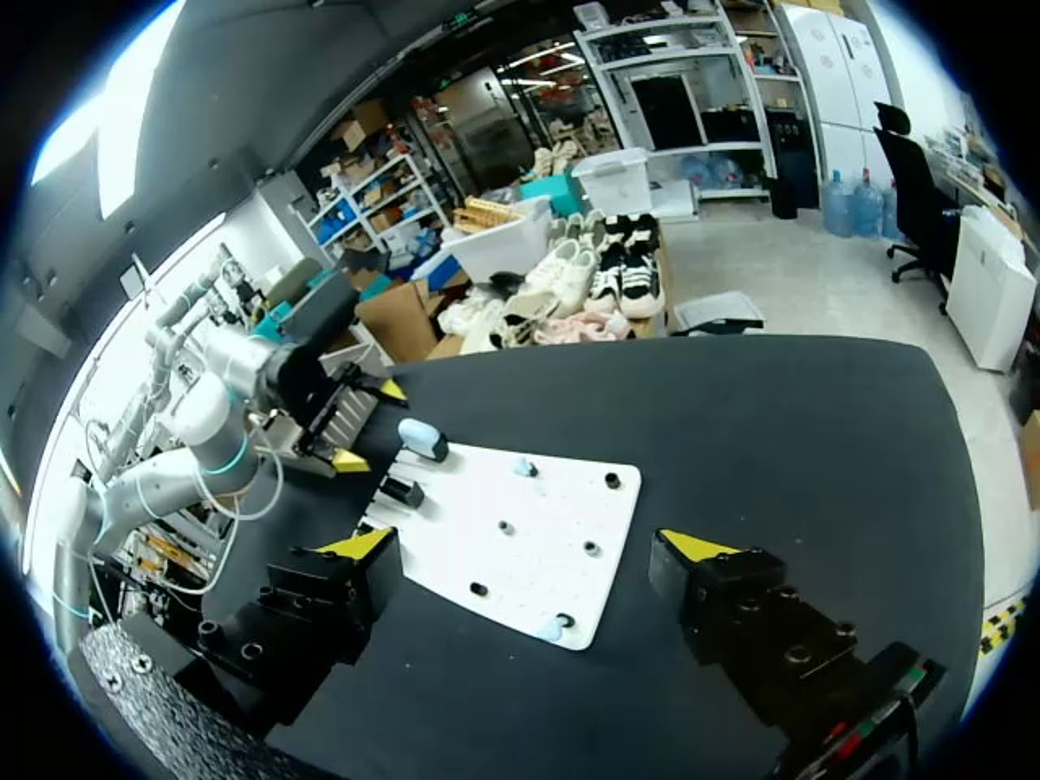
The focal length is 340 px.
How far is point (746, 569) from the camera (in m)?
0.065
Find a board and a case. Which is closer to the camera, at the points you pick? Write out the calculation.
Board: at (520, 551), depth ≈ 27.3 cm
Case: at (421, 441), depth ≈ 35.3 cm
Depths: 27.3 < 35.3
Closer: board
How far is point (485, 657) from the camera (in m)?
0.224
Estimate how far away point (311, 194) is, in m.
3.852
